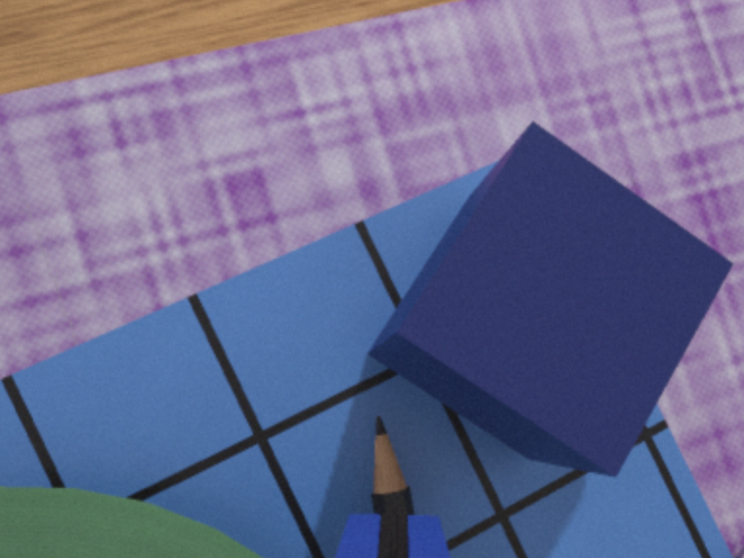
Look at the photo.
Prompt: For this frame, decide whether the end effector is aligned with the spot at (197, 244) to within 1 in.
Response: No

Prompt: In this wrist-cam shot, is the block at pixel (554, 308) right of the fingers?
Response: Yes

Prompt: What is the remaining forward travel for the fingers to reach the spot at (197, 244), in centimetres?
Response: 5.2 cm more.

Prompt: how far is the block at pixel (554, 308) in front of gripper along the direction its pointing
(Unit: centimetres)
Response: Approximately 0.9 cm.

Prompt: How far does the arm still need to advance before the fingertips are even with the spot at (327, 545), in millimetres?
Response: About 36 mm, forward only.

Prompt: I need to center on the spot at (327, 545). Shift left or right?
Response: Left for the spot at (327, 545).

